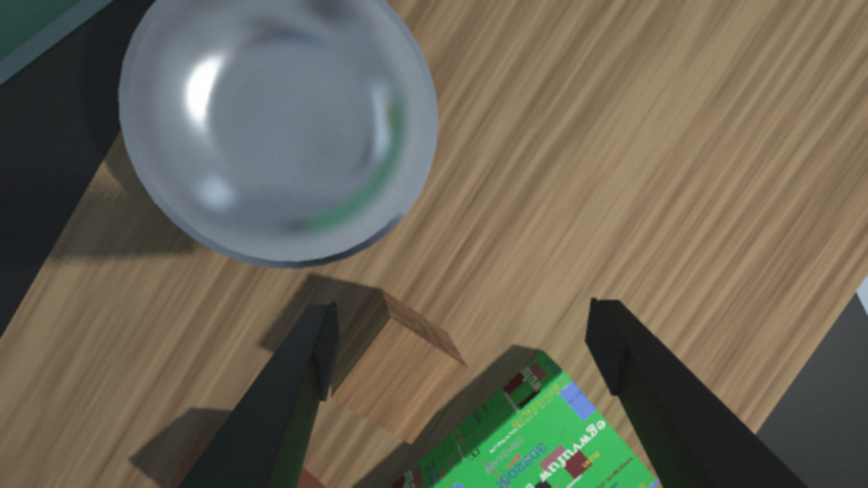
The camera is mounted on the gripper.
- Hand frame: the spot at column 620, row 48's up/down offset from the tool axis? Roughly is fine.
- 7 centimetres up.
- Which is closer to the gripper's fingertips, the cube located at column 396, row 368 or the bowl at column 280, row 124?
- The cube.
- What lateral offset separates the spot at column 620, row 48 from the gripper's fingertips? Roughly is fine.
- 8 centimetres to the right.
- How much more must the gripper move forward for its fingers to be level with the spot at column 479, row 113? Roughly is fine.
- 9 centimetres.
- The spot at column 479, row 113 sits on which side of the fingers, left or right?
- Right.
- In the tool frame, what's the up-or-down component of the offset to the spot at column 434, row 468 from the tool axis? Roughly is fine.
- 11 centimetres down.
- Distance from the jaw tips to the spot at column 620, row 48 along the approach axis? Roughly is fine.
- 11 centimetres.
